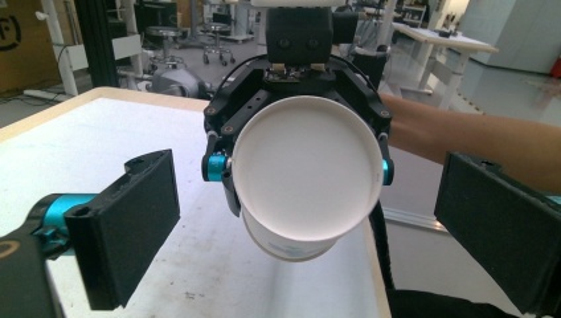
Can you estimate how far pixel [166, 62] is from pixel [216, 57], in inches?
Approx. 40.7 in.
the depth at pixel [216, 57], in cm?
Approx. 354.0 cm.
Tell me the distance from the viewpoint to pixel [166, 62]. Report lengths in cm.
Approx. 261.1 cm.
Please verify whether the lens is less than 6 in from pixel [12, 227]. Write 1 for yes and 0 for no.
0
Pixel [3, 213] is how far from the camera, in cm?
Approx. 29.6 cm.
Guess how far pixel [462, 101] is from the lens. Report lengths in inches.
Approx. 121.7 in.
